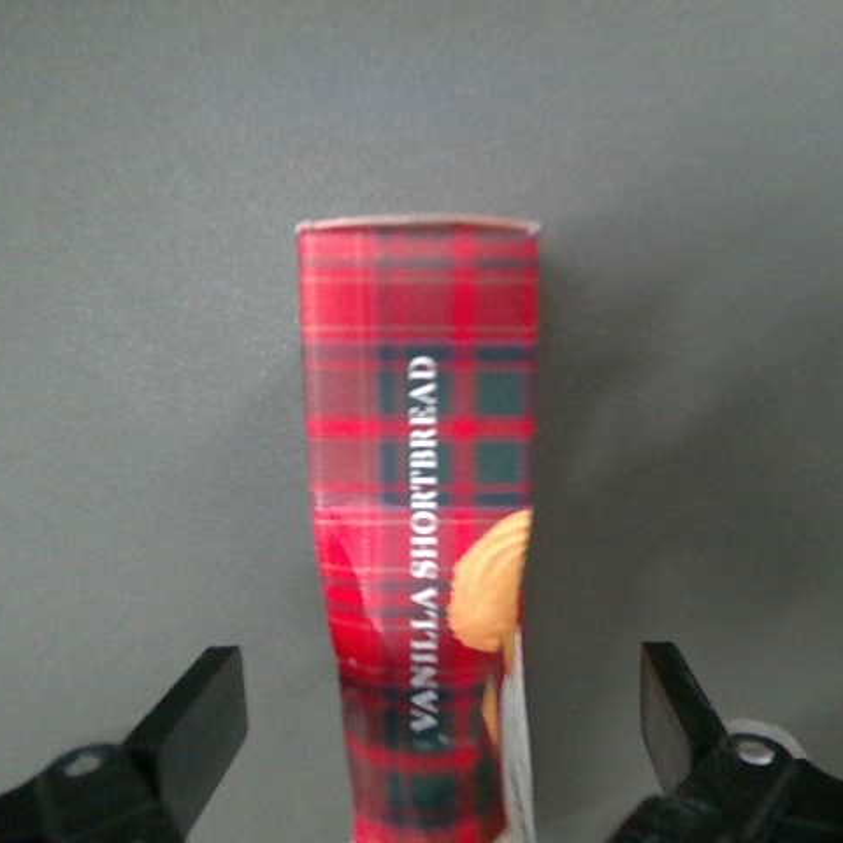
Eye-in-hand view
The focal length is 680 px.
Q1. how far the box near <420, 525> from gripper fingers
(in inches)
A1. About 1.8 in

